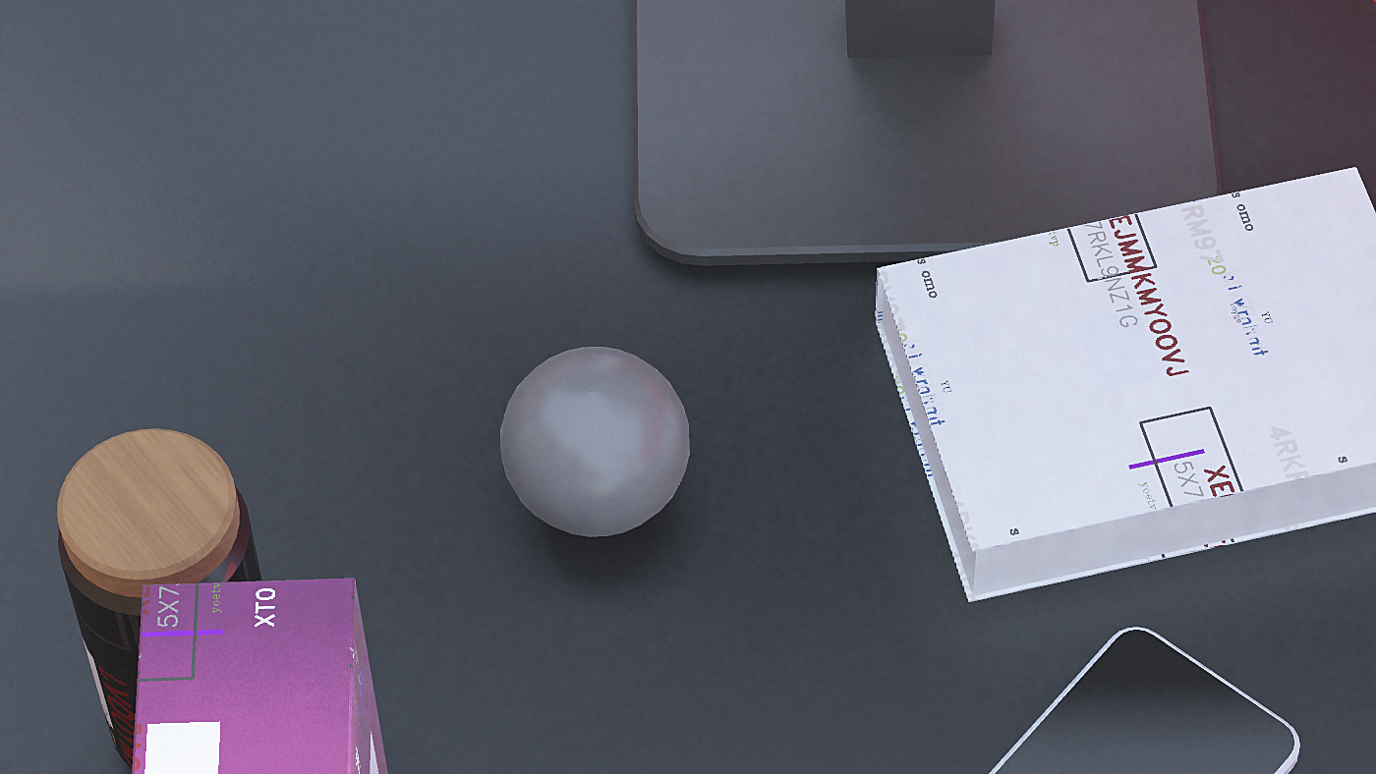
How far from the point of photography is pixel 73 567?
4.157ft

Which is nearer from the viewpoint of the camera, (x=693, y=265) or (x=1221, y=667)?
(x=1221, y=667)

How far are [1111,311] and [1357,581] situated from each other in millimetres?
130

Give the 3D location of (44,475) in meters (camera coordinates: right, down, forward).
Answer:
(-0.232, 0.032, 1.436)

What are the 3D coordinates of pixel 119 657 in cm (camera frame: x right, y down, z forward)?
(-18.4, 8.8, 128.7)

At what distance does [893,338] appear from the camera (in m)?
1.447

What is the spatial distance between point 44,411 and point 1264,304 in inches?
17.44

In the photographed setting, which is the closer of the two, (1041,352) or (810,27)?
(1041,352)

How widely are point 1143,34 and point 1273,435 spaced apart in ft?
0.670

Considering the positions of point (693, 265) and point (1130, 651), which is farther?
point (693, 265)

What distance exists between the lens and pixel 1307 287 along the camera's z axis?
1429 millimetres

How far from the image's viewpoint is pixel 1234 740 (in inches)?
53.41

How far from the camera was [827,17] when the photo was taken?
153.5cm

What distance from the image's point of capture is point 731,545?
1.414 metres

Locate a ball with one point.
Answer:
(595, 441)

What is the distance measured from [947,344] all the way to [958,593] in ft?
0.294

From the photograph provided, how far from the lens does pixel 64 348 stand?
57.75 inches

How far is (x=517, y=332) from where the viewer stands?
1467 millimetres
